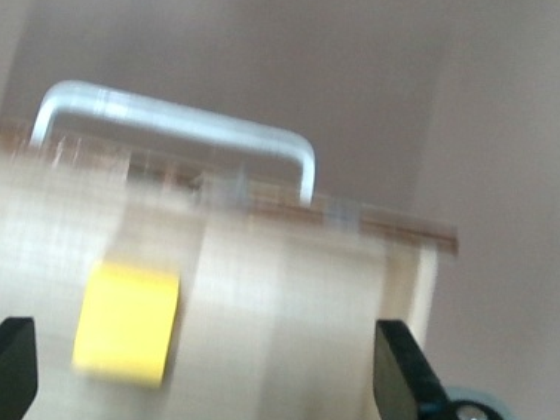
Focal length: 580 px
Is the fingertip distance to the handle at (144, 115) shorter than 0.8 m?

Yep

